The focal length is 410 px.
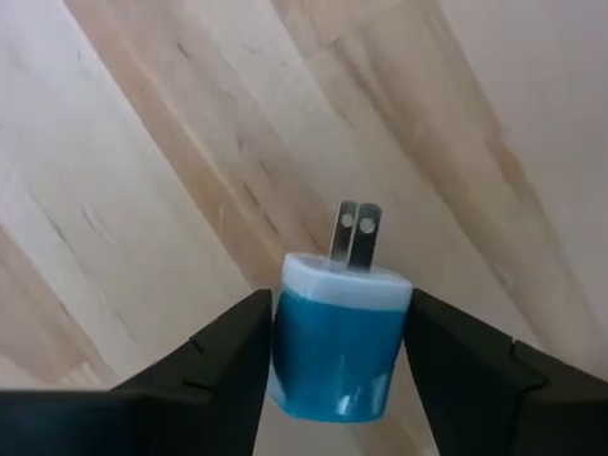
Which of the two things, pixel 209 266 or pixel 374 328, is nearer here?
pixel 374 328

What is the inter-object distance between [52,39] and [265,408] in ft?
0.374

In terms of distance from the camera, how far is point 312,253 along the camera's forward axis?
0.118 meters

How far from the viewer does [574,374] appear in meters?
0.063

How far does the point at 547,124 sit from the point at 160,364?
13.0 cm

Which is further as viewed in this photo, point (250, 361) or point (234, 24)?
point (234, 24)

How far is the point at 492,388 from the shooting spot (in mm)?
65

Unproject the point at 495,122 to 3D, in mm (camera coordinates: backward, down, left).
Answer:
(-125, -32, -59)

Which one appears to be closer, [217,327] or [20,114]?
[217,327]

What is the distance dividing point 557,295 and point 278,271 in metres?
0.094

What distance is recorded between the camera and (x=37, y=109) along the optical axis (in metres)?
0.102

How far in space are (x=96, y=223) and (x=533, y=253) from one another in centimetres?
13.1

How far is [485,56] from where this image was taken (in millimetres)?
122

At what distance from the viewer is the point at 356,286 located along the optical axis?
3.50 inches

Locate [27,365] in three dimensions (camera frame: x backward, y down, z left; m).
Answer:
(-0.107, 0.036, 0.073)

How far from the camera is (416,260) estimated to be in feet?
0.408

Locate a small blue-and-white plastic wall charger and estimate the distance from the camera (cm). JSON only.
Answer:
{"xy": [337, 335], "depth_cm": 8.9}

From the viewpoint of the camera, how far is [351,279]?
0.294ft
